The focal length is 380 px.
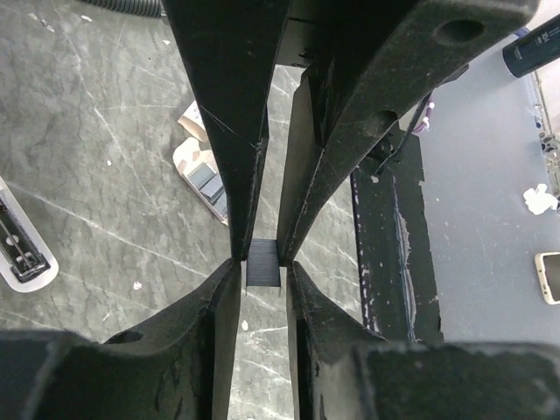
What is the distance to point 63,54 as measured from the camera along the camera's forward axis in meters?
0.30

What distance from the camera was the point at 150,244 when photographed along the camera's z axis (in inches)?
11.67

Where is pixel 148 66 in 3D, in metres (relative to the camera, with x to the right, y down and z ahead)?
(-0.117, -0.127, 0.334)

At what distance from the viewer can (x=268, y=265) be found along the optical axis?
5.65 inches

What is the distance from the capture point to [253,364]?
31.5 cm

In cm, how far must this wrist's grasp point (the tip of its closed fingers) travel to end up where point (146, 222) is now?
18.0

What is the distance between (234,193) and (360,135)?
42 mm

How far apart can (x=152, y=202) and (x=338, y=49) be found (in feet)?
0.80

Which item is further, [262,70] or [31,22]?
[31,22]

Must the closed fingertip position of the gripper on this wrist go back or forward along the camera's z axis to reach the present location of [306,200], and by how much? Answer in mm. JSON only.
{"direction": "back", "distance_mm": 29}

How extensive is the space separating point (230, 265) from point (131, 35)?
11.59 inches

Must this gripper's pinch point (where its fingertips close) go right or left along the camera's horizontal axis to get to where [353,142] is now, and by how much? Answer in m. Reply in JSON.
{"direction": "right", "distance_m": 0.026}

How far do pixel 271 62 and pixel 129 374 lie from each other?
6.2 centimetres

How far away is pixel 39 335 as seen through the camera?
0.111ft

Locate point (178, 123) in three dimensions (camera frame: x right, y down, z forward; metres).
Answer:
(-0.089, -0.076, 0.335)

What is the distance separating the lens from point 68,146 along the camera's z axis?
0.28 meters

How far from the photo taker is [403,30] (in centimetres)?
6.6

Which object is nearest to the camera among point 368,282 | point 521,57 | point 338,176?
point 338,176

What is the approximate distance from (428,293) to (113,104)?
386 mm

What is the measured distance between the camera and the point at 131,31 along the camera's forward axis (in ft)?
1.10

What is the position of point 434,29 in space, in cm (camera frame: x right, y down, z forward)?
(2.7, -3.1, 6.5)

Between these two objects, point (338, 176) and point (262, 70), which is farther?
point (338, 176)

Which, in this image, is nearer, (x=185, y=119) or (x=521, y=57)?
(x=185, y=119)

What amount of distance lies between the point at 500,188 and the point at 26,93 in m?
0.63

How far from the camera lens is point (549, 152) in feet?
2.38

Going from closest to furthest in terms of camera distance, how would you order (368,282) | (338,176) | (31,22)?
(338,176)
(31,22)
(368,282)

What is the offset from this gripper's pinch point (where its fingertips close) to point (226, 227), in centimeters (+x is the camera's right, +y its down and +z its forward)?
(-4.1, -0.3, 18.5)
